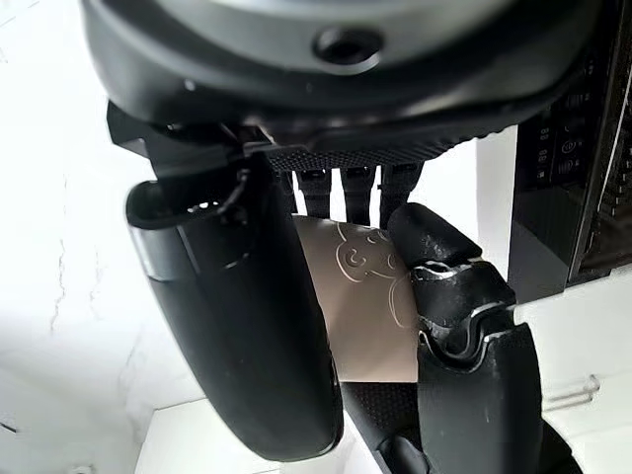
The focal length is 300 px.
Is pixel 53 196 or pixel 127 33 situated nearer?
pixel 127 33

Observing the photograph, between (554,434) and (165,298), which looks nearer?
(165,298)

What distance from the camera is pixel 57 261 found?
2.729 feet

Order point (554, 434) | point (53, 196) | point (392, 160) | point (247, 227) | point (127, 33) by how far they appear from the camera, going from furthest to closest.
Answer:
point (53, 196)
point (554, 434)
point (392, 160)
point (247, 227)
point (127, 33)

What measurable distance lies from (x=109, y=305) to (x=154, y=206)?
107.2cm

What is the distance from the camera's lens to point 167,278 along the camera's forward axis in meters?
0.064

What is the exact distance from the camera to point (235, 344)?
8.1cm

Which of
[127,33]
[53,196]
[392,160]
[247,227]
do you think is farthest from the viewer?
[53,196]

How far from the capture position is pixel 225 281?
66 millimetres

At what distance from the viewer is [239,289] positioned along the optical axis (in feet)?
0.226

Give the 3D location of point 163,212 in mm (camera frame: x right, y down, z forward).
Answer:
(-31, -7, 61)

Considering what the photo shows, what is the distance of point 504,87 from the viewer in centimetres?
5.2

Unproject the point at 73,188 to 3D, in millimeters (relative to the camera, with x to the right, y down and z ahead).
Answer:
(-593, -144, 729)

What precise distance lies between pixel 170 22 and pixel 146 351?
1223 mm

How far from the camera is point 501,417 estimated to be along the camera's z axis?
9.5cm

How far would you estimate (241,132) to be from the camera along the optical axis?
0.200 ft

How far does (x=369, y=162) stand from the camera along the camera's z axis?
0.286 feet

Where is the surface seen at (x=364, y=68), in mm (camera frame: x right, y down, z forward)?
(8, -29, 48)

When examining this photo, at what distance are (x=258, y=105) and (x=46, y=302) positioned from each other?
118.2cm

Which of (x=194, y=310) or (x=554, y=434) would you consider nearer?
(x=194, y=310)

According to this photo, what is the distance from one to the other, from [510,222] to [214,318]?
15.57 inches

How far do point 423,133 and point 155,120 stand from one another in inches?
2.00

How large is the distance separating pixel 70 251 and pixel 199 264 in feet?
3.273
